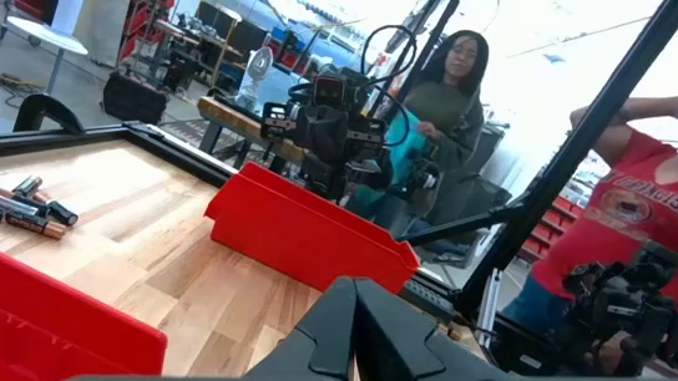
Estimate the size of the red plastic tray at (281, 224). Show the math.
Real size ≈ 28.1 cm
Edge pixels: (217, 193), (401, 285)
Size in pixels = √((401 - 217)² + (285 - 193)²) = 206 px
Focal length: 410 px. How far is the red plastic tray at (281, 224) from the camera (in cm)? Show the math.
Distance from the camera = focal length × real size / size in pixels = 410 × 28.1 / 206 = 55.9 cm
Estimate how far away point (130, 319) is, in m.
0.20
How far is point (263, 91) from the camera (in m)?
1.99
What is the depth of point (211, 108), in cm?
174.9
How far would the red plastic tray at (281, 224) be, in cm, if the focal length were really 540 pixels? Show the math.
Distance from the camera = focal length × real size / size in pixels = 540 × 28.1 / 206 = 73.7 cm
